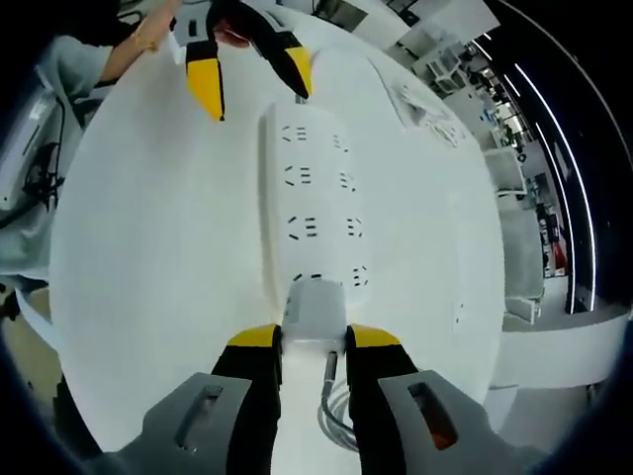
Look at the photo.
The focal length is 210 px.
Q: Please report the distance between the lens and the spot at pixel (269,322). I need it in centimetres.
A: 17.2 cm
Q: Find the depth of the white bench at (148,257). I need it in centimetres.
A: 13.1 cm
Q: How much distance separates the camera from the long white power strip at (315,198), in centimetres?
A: 18.7 cm
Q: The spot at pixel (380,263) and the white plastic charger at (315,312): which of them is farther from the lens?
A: The spot at pixel (380,263)
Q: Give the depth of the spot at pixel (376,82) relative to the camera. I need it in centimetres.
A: 33.8 cm
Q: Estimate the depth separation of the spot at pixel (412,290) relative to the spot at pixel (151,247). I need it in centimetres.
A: 13.4 cm
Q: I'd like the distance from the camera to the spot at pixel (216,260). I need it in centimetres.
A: 16.0 cm
